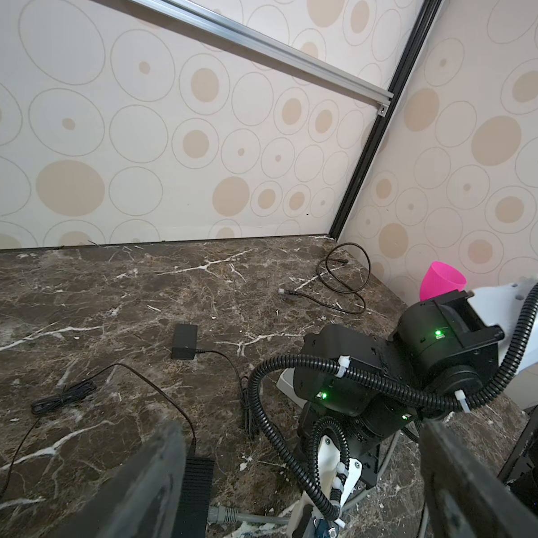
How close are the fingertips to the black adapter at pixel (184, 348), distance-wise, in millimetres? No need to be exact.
Measured at the fingertips, my distance to the black adapter at pixel (184, 348) is 445 mm.

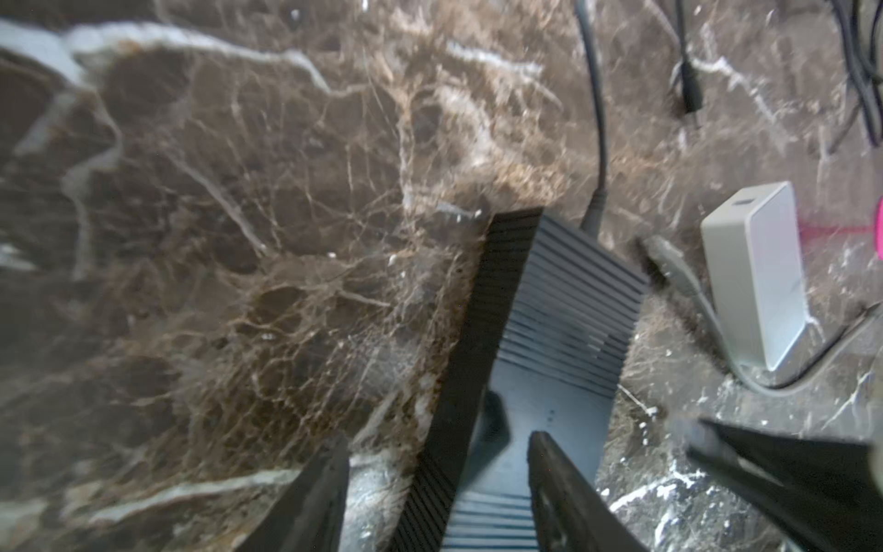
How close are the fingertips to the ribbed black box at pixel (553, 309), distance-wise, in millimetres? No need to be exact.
Measured at the fingertips, my distance to the ribbed black box at pixel (553, 309) is 59 mm.

